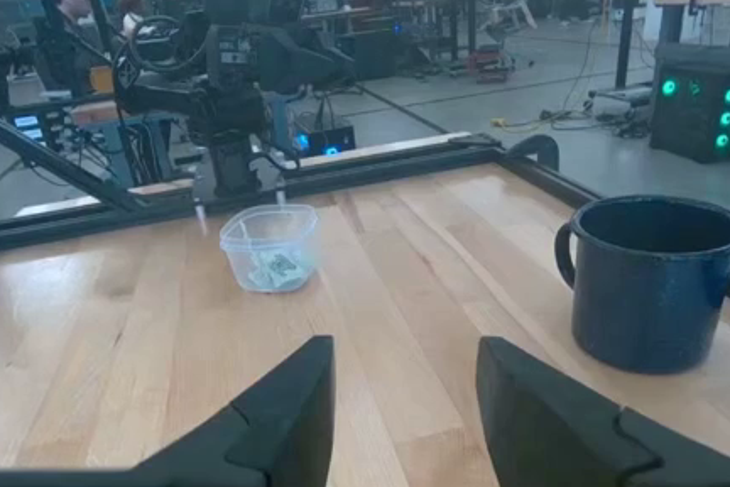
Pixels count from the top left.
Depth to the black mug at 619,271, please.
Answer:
33.4 cm
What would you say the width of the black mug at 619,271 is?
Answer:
12.4 cm
